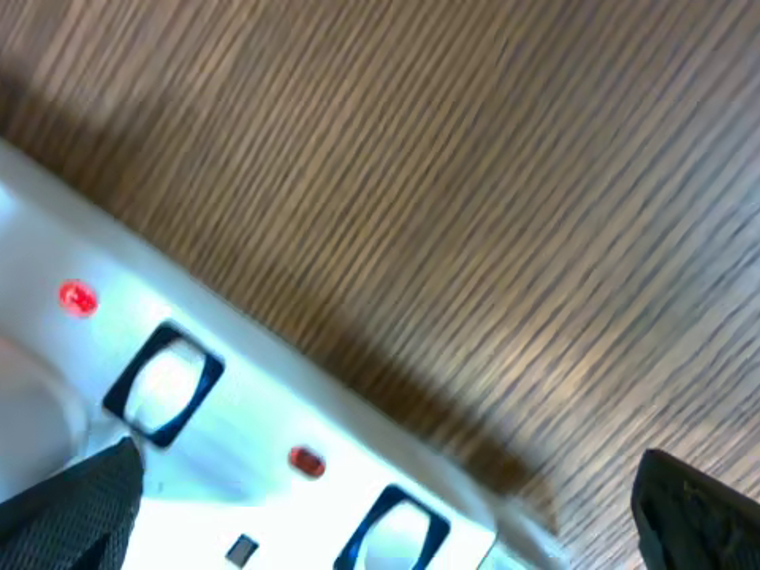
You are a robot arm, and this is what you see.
The horizontal offset in the image from the tool tip to the rocker switch is four centimetres left.
The sideways correction needed to align the end effector with the red light is six centimetres left.
Along the tool axis, the rocker switch sits beyond the tool tip by one centimetre.
